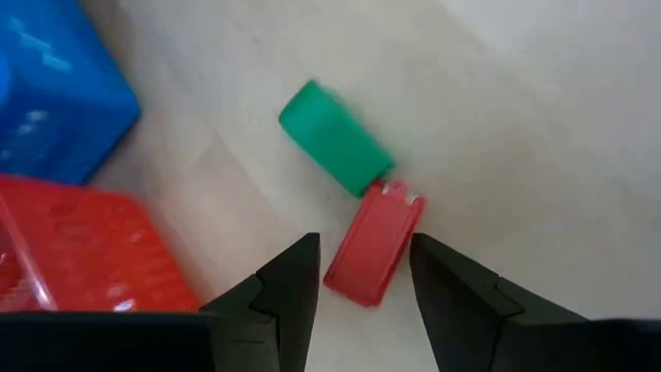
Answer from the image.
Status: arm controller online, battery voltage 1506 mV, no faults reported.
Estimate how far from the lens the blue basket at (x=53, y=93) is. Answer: 111 mm.
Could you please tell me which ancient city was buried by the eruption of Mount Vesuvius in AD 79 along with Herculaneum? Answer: Pompeii
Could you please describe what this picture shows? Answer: A dark two-fingered gripper is positioned around a small red block that lies next to a green block on a pale surface, with a red container and a blue container at the left.
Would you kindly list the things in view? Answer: I can see a red block, a green block, a red container, a blue container and two dark gripper fingers on a pale surface.
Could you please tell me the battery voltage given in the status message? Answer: The battery voltage is 1506 mV.
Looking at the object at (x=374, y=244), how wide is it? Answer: 18 mm.
